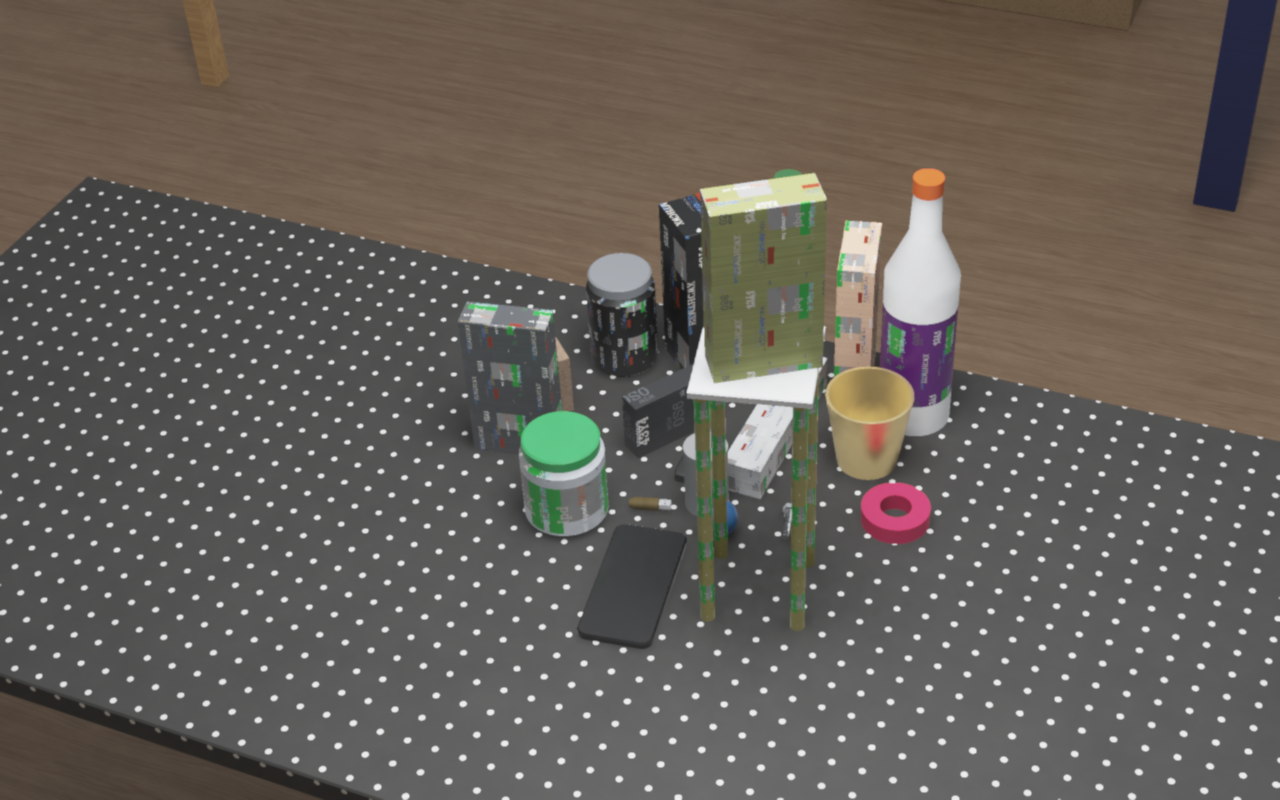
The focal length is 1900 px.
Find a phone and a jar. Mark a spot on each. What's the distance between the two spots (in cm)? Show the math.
Phone: at (632, 586), depth ~ 184.2 cm
Jar: at (622, 315), depth ~ 203.2 cm
Offset in the image plane ~ 27.1 cm
Depth offset = 203.2 - 184.2 = 19.0 cm
Straight-line distance = sqrt(offset in the image plane**2 + depth offset**2) = sqrt(27.1**2 + 19.0**2) = 33.1 cm
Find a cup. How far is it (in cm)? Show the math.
Position in the image: (868, 404)
Edge pixels: (870, 367), (870, 479)
Size in the image = 479 - 367 = 112 px
True size ~ 11.5 cm
Distance = focal length * true size / size in the image = 1900 * 11.5 / 112 = 195.1 cm
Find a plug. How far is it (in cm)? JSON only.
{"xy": [649, 503], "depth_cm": 192.6}
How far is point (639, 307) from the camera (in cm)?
203.3
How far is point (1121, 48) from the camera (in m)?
4.034
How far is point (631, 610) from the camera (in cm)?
181.8
